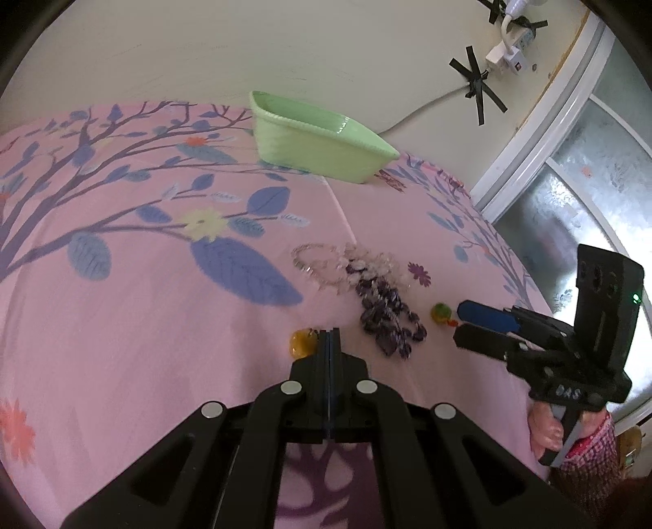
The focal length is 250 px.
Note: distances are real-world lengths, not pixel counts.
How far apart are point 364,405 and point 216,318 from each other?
0.079 metres

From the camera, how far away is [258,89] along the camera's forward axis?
278 millimetres

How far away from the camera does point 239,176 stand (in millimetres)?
194

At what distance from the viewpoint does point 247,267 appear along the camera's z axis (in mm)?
138

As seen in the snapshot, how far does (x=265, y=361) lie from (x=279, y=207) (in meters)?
0.122

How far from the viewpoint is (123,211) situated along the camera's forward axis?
0.120 meters

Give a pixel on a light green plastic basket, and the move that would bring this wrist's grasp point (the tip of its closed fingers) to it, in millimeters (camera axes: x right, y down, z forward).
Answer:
(310, 151), offset (-16, -157, 89)

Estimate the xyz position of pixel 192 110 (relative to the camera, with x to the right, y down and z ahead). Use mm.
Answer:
(-188, -234, 256)

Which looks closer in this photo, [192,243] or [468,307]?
[192,243]

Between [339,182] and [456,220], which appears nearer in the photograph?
[339,182]

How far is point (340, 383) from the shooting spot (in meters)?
0.082

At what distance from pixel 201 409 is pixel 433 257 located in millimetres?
239

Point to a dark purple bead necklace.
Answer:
[387, 322]

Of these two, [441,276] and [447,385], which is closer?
[447,385]

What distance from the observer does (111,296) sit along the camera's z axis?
3.54 inches

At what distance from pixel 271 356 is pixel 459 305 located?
0.549ft

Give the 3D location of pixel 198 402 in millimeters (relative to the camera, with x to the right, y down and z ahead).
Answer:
(-53, 52, 84)

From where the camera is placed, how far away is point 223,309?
116 mm

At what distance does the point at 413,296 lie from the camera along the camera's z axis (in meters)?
0.186

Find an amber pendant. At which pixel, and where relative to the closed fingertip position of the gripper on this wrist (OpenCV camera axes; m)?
(302, 344), offset (-0.011, -0.003, -0.016)
